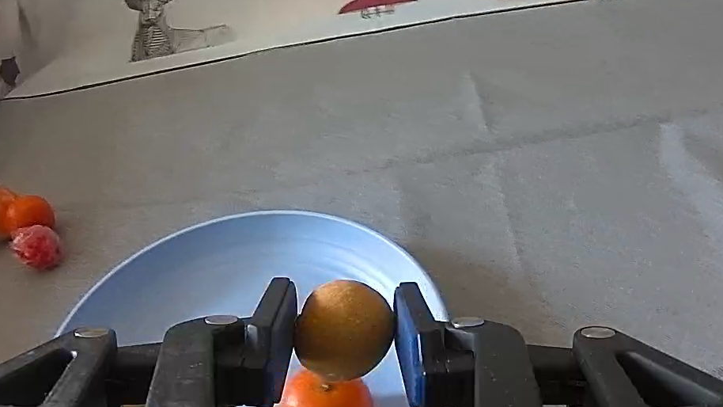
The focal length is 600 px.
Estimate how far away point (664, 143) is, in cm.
34.5
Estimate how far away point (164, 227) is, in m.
0.382
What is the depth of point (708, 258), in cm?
26.5
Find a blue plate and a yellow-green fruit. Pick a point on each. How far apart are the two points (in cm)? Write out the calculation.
Blue plate: pixel (217, 266), depth ~ 32.5 cm
Yellow-green fruit: pixel (344, 330), depth ~ 12.3 cm
Difference in the image plane ~ 7.4 cm
Depth difference = 32.5 - 12.3 = 20.2 cm
Total distance = sqrt(difference in the image plane**2 + depth difference**2) = sqrt(7.4**2 + 20.2**2) = 21.5 cm
